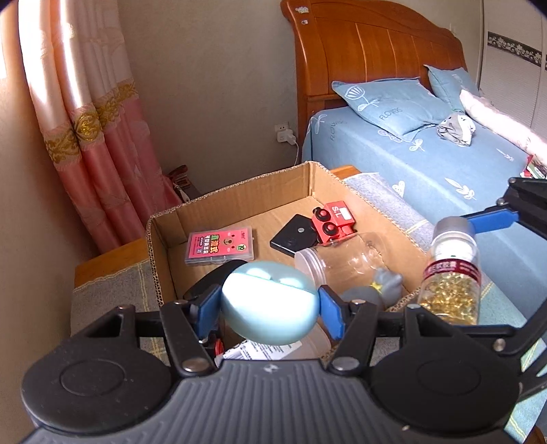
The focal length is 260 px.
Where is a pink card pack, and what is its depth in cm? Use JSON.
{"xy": [220, 246], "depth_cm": 32.0}
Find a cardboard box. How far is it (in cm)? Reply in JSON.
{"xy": [239, 202], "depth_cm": 35.3}
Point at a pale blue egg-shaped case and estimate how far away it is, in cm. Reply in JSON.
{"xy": [269, 303], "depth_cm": 12.8}
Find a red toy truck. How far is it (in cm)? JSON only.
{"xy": [333, 222], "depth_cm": 30.9}
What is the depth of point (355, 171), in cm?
47.4
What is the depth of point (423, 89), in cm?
107.9
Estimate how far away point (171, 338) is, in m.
0.071
